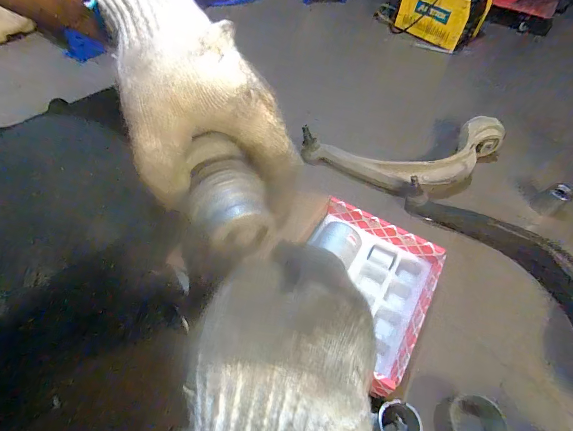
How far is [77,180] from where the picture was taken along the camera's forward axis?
0.959 ft

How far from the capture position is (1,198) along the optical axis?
0.268 meters

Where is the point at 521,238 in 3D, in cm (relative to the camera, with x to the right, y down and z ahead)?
(45.5, 4.4, 62.5)

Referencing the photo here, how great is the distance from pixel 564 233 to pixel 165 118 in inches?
33.71

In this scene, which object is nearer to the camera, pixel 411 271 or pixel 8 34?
pixel 411 271

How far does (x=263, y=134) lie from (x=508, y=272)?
0.662 metres

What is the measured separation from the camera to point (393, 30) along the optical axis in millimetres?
1226

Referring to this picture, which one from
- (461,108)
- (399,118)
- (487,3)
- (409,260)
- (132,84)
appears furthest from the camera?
(487,3)

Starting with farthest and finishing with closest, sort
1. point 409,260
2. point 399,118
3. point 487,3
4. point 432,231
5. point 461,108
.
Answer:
point 487,3, point 399,118, point 461,108, point 432,231, point 409,260

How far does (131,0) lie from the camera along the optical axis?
16.6 centimetres

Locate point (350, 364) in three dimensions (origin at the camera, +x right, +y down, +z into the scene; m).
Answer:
(0.025, 0.058, 0.126)

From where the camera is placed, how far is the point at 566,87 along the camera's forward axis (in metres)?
0.718

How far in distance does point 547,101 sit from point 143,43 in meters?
0.904

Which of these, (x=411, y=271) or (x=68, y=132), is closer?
(x=68, y=132)

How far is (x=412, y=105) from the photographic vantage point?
1.001 m

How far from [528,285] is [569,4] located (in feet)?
5.401

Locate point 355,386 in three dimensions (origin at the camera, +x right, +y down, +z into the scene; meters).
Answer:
(0.027, 0.066, 0.124)

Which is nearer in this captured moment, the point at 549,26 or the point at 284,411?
the point at 284,411

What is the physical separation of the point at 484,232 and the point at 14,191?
743 mm

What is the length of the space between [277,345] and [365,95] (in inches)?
44.08

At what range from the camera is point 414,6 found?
46.01 inches

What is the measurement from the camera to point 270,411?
10.8 centimetres

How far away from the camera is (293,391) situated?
112mm
